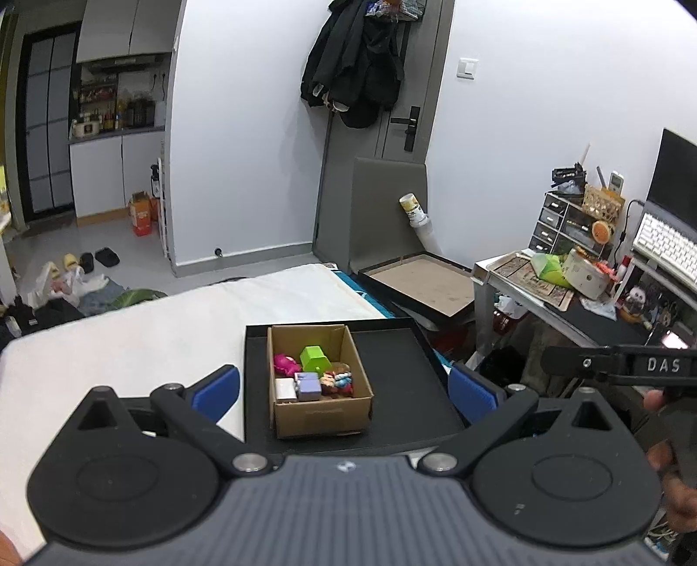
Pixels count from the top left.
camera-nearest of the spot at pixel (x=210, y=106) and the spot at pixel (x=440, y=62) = spot at pixel (x=440, y=62)
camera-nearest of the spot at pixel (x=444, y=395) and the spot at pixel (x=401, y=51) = spot at pixel (x=444, y=395)
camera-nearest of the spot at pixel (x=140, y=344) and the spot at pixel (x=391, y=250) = spot at pixel (x=140, y=344)
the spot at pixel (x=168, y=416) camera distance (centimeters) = 7.3
